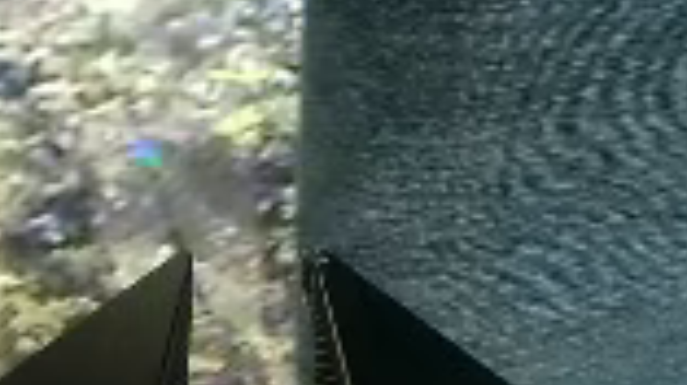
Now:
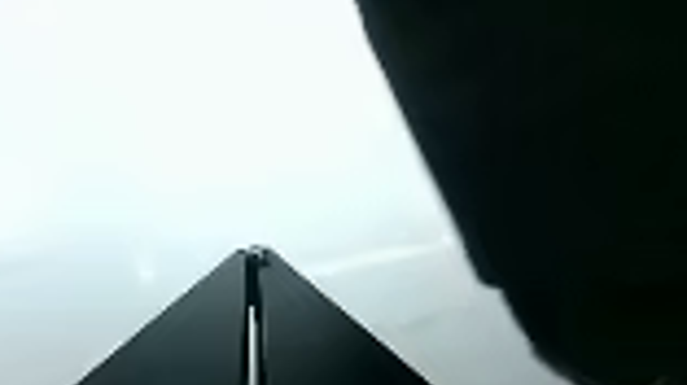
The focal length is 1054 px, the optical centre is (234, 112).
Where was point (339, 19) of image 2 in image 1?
out of view
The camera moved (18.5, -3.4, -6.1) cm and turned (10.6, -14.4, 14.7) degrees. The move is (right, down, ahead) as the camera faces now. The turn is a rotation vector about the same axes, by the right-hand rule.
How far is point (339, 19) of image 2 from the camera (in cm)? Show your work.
In image 1: out of view, so can't triangulate
Estimated depth ~ 27.5 cm
